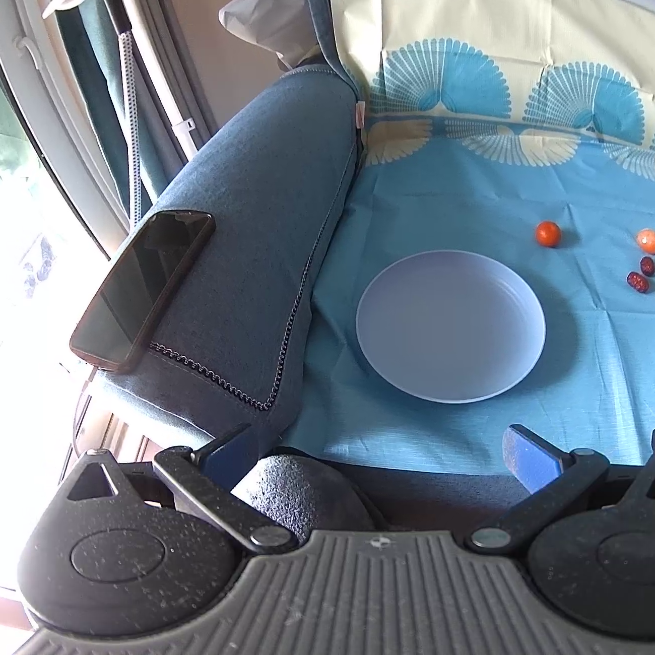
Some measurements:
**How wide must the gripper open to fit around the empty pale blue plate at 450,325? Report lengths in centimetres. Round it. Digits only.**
20

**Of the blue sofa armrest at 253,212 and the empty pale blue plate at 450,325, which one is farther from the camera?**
empty pale blue plate

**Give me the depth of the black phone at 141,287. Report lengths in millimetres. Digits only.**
252

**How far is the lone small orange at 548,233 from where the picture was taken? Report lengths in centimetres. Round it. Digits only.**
46

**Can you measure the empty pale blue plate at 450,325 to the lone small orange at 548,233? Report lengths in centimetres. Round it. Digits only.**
20

